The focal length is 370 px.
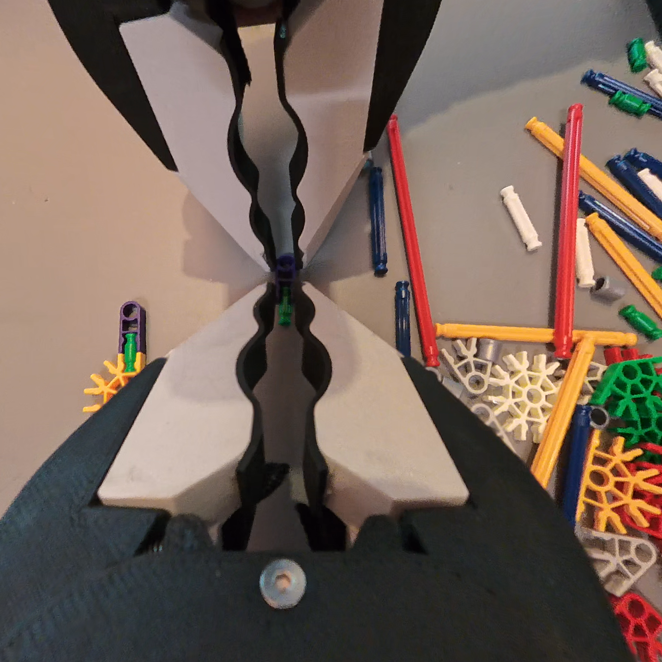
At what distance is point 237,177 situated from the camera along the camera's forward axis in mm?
119

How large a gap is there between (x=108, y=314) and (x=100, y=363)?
23mm

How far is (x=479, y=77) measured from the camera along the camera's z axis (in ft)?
0.70

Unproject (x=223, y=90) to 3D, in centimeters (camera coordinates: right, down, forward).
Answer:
(-3.0, -6.6, 9.8)

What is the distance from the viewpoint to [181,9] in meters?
0.09

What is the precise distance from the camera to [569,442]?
16.8cm

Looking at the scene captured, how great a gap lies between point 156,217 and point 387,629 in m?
0.18

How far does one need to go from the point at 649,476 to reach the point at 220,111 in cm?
20.0

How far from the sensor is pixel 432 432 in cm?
7.8

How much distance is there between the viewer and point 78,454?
0.07m

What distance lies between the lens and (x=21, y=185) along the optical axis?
0.553 ft

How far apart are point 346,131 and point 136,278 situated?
11.6cm

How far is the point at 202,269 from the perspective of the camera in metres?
0.17

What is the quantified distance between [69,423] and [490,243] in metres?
0.21

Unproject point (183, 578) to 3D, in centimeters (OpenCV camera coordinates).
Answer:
(-2.0, 3.3, 4.8)

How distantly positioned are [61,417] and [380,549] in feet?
0.50

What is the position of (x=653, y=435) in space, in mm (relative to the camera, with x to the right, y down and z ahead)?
(130, 43, 172)

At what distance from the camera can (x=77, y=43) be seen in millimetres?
84
